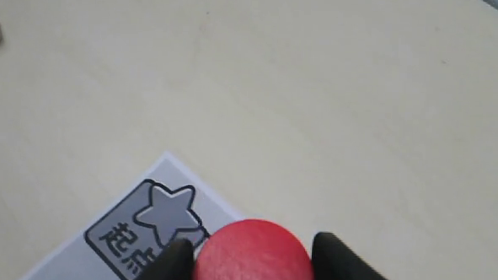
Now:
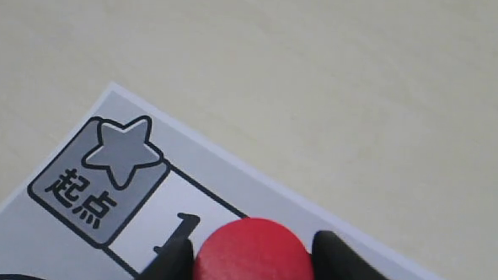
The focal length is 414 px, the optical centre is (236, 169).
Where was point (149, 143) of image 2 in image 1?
[191, 211]
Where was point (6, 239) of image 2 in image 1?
[62, 277]
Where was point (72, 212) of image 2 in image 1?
[121, 261]
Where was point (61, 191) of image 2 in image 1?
[113, 242]
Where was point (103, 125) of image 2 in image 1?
[154, 187]
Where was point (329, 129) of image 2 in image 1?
[341, 226]
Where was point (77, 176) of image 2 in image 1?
[127, 230]
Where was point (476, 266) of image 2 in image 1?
out of view
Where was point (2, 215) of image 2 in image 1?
[61, 254]
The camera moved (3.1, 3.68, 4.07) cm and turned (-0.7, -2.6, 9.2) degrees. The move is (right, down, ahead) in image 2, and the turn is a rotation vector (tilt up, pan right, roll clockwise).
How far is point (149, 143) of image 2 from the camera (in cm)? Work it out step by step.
In image 1: (191, 211)
Lens distortion: small
Corrected for the turn = (191, 211) rotated by (0.7, 2.6, -9.2) degrees = (217, 211)
Shift in x = 217 - 149 = 68 px
Pixels from centre = 217 - 236 = -19 px
Depth = (focal length · move right - pixels from centre · move ahead) / shift = (414 · 3.1 - (-19) · 4.07) / 68 = (1283.4 - (-77.33)) / 68 = 1360.73 / 68 = 20.0 cm
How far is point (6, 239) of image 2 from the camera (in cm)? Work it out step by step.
In image 1: (62, 277)
Lens distortion: small
Corrected for the turn = (62, 277) rotated by (0.7, 2.6, -9.2) degrees = (103, 294)
Shift in x = 103 - 6 = 97 px
Pixels from centre = 103 - 236 = -133 px
Depth = (focal length · move right - pixels from centre · move ahead) / shift = (414 · 3.1 - (-133) · 4.07) / 97 = (1283.4 - (-541.31)) / 97 = 1824.71 / 97 = 18.8 cm
